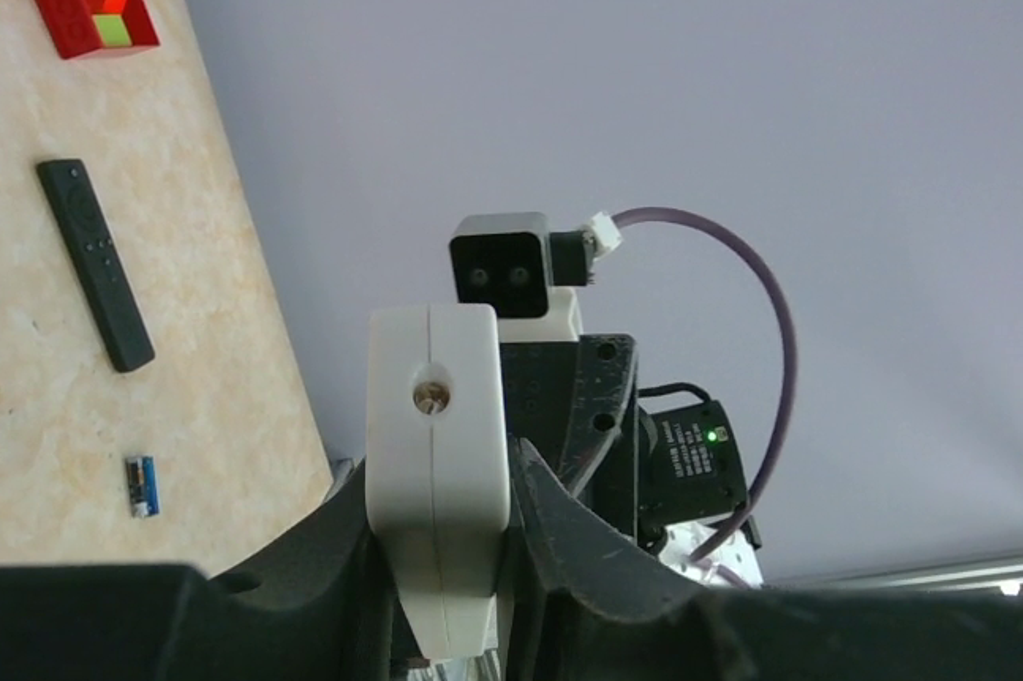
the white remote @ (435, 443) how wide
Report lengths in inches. ~0.8in
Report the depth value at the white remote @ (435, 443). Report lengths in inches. ~3.8in
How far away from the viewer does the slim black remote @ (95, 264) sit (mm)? ~471mm
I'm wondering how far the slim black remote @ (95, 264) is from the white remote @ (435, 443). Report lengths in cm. ~45.5cm
